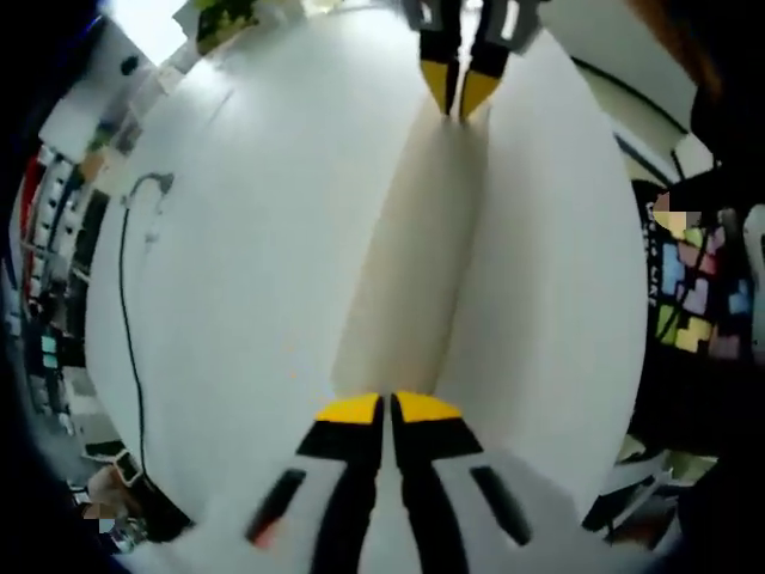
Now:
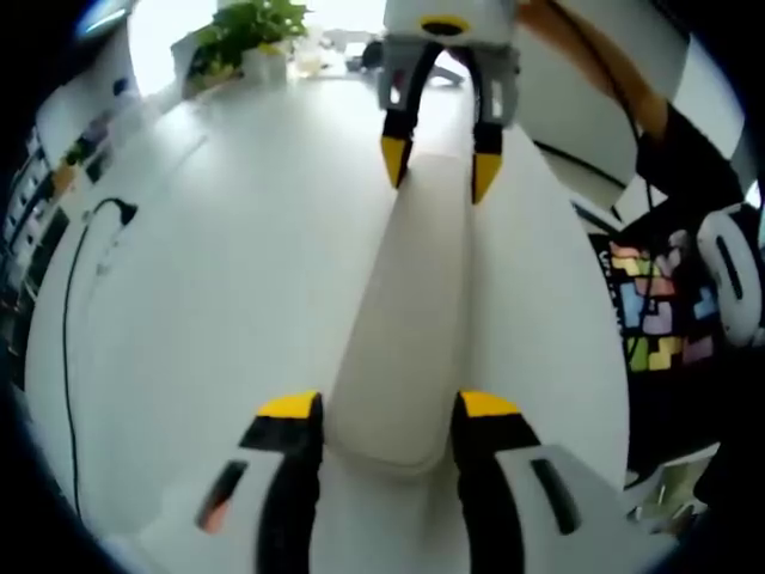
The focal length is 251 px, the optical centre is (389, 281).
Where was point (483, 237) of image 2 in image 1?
[515, 173]
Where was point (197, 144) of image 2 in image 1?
[225, 98]
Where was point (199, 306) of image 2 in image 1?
[247, 253]
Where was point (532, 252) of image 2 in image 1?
[566, 193]
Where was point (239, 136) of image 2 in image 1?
[265, 83]
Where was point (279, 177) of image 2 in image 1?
[309, 120]
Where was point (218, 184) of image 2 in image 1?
[251, 135]
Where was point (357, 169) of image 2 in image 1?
[387, 103]
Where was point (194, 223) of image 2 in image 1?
[233, 176]
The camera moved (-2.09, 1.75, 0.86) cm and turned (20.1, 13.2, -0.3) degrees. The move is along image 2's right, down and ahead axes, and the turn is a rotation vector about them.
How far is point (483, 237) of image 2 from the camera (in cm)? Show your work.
Match in image 1: (515, 173)
Lens distortion: too large to triangulate
Estimated depth ≈ 19.5 cm
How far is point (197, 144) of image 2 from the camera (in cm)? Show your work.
Match in image 1: (225, 98)
Lens distortion: too large to triangulate
Estimated depth ≈ 29.3 cm
